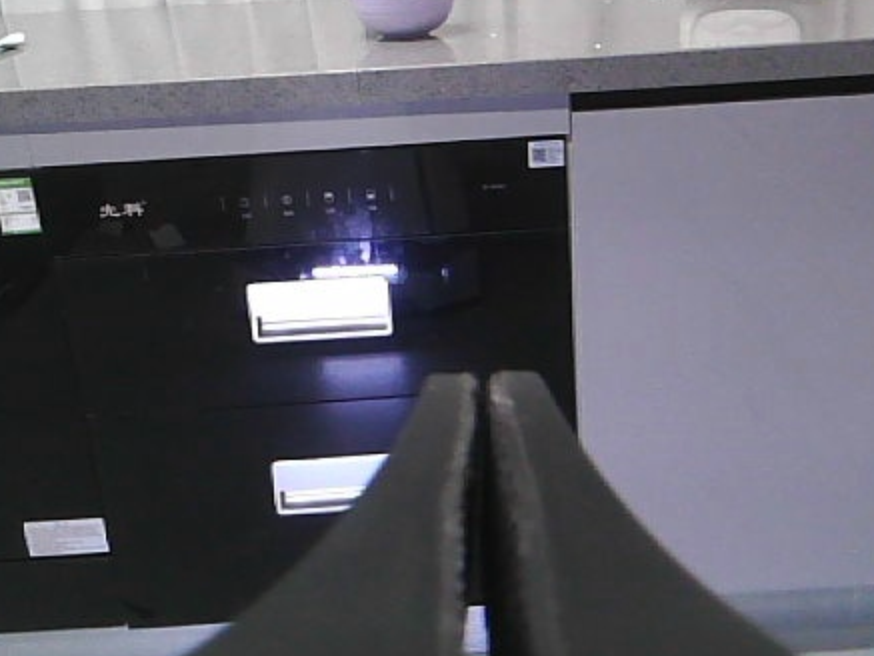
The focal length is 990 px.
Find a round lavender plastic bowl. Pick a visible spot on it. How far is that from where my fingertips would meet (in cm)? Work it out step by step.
Where the fingertips would meet: pixel (486, 445), depth ≈ 12.0 cm
Round lavender plastic bowl: pixel (403, 9), depth ≈ 116.8 cm
Ahead = object depth − fingertip depth = 116.8 − 12.0 = 104.8 cm
Right of the fingertips ≈ -9.7 cm
Down from the fingertips ≈ -25.3 cm
Distance = √(ahead² + right² + down²) = √(104.8² + (-9.7)² + (-25.3)²) = 108.2 cm
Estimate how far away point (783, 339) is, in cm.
117.5
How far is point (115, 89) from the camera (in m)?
1.049
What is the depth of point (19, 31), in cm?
146.9
